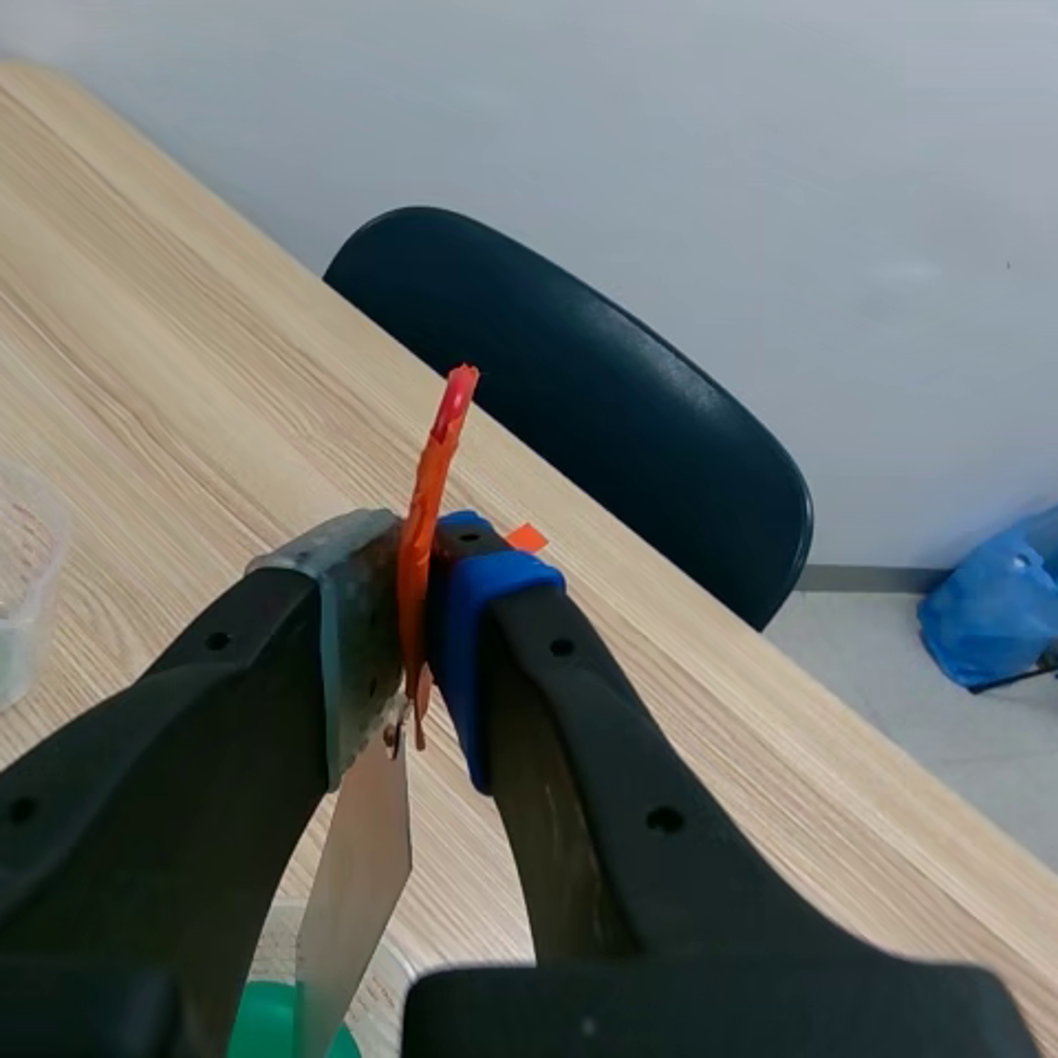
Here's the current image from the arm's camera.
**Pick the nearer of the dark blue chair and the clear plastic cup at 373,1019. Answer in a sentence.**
Comparing the dark blue chair and the clear plastic cup at 373,1019, the smaller distance from the camera belongs to the clear plastic cup.

